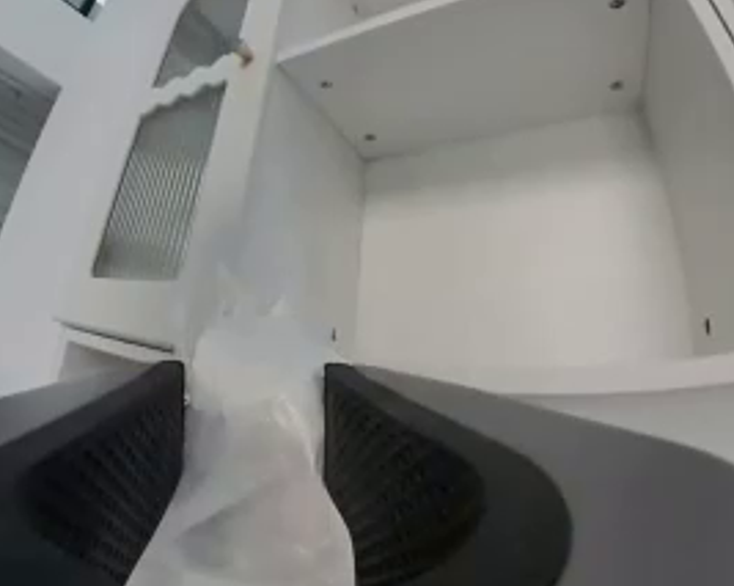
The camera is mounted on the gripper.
how far behind the spot at pixel x=520, y=97, depth-wise, is the spot at pixel x=430, y=163?
That's about 11.5 cm.
how far behind the spot at pixel x=92, y=315, depth-wise, is the spot at pixel x=523, y=320?
That's about 7.6 cm.
how far behind the spot at pixel x=191, y=180, depth-wise, is the spot at pixel x=449, y=105?
That's about 7.5 cm.
Looking at this photo, what's the depth of the spot at pixel x=372, y=122?
The spot at pixel x=372, y=122 sits about 51.7 cm away.
